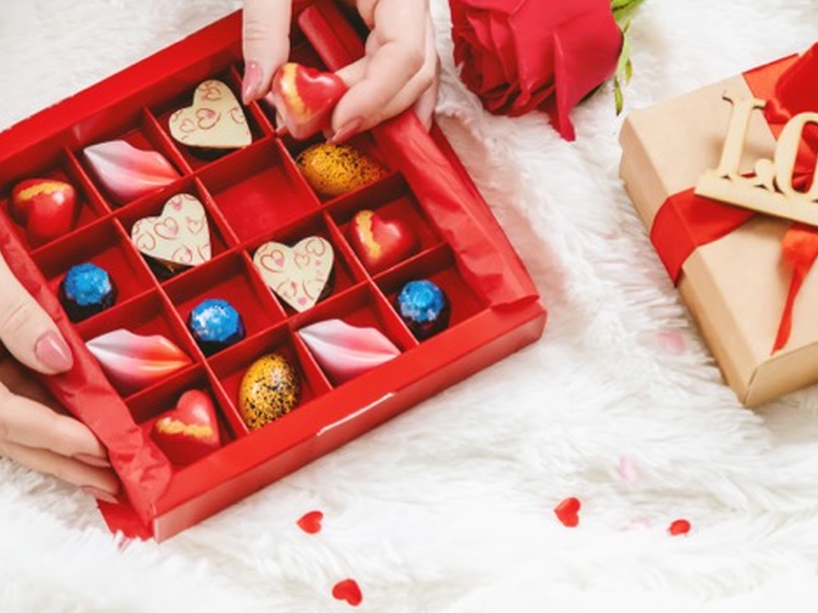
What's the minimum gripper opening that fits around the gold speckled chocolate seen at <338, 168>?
0.8 inches.
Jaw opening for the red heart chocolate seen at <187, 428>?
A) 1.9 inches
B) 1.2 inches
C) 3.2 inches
B
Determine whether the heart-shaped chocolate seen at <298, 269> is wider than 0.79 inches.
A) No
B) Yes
B
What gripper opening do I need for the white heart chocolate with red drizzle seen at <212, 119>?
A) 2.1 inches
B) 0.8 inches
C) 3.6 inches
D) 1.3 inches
D
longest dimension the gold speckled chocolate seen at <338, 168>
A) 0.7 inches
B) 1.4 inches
B
